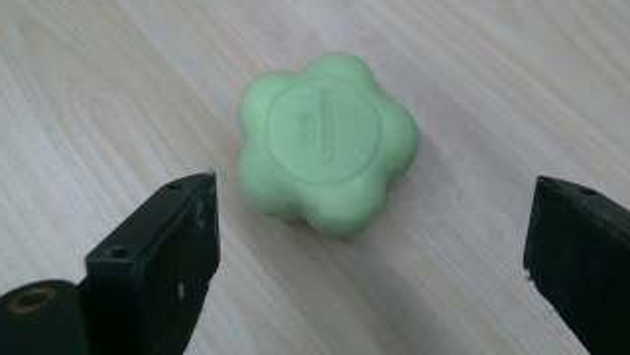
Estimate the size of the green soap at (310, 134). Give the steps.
Real span ≈ 5.9 cm
Opposite edges: (241, 111), (405, 167)
Span in pixels = sqrt((405 - 241)^2 + (167 - 111)^2) = 173 px
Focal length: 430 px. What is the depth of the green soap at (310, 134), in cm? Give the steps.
Distance = focal length * real span / span in pixels = 430 * 5.9 / 173 = 14.7 cm
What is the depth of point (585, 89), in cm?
18.8
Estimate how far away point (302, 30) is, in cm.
19.1
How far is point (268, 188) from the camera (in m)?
0.140
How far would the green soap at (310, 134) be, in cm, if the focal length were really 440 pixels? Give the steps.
Distance = focal length * real span / span in pixels = 440 * 5.9 / 173 = 15.0 cm
